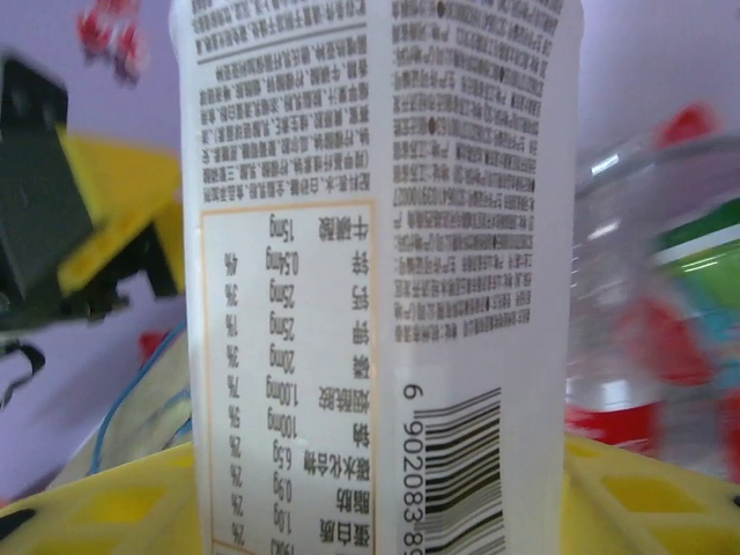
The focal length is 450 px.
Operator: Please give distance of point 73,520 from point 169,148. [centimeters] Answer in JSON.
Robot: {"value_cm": 70.7}
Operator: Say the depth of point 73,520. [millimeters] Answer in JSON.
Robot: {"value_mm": 63}
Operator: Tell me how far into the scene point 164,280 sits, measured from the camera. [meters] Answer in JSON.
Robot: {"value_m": 0.262}
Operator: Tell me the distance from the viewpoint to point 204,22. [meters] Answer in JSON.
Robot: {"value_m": 0.061}
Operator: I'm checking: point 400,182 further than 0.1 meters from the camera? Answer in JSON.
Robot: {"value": false}
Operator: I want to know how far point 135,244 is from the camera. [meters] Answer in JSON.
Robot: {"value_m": 0.259}
